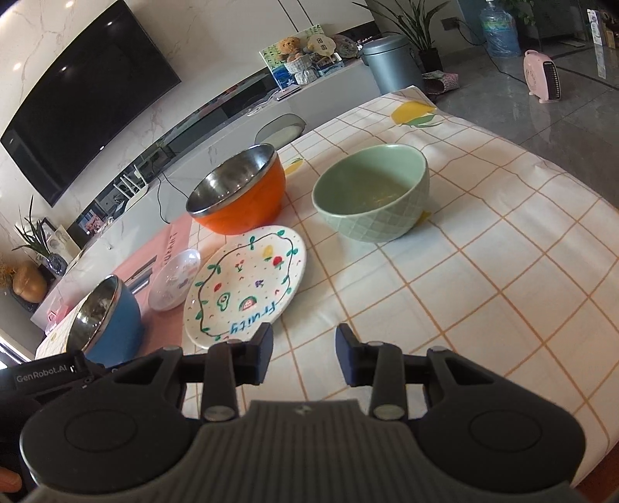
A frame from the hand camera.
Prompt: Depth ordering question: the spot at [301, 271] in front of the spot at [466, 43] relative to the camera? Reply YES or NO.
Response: YES

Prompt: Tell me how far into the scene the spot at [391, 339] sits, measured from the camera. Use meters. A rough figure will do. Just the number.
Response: 0.18

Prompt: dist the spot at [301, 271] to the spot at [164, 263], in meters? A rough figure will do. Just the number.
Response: 0.28

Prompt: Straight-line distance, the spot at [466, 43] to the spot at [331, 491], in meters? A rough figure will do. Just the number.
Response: 2.41

